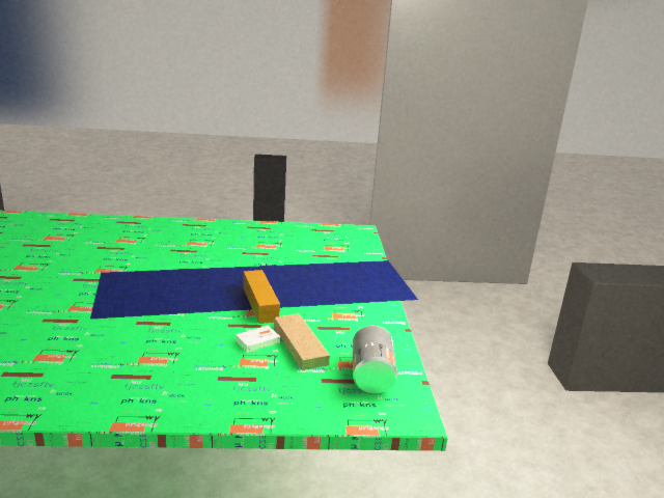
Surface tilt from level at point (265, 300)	2 deg
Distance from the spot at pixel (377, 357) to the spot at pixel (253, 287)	0.37 m
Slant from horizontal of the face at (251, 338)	1 deg
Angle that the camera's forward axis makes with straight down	67 deg
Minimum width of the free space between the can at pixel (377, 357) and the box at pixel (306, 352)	0.04 m
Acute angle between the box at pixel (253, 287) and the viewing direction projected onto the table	20 deg
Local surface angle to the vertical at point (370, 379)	0 deg
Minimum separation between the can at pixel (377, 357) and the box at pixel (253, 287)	0.18 m
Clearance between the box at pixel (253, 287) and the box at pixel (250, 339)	0.03 m
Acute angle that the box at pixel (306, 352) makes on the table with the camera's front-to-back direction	25 deg
